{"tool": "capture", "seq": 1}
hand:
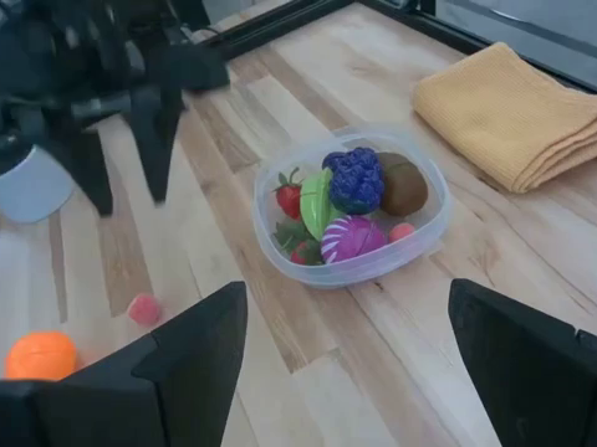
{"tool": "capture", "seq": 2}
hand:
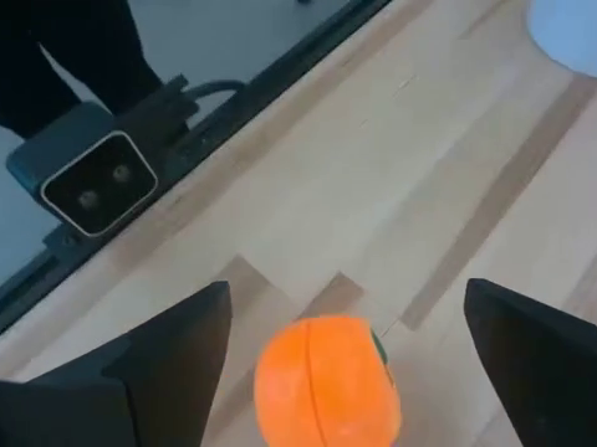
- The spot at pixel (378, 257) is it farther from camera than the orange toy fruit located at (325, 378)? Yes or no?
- yes
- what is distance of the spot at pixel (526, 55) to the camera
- 0.249 m
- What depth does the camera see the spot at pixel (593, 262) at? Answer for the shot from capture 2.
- 0.187 m
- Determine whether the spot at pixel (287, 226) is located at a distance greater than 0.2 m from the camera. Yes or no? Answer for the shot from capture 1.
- yes
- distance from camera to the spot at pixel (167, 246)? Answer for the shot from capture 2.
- 0.204 m
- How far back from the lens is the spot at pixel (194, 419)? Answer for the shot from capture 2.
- 0.083 m
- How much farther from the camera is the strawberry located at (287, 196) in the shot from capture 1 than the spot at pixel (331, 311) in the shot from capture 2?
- 0.216 m
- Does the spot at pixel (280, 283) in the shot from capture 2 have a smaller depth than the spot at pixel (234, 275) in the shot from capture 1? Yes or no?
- yes
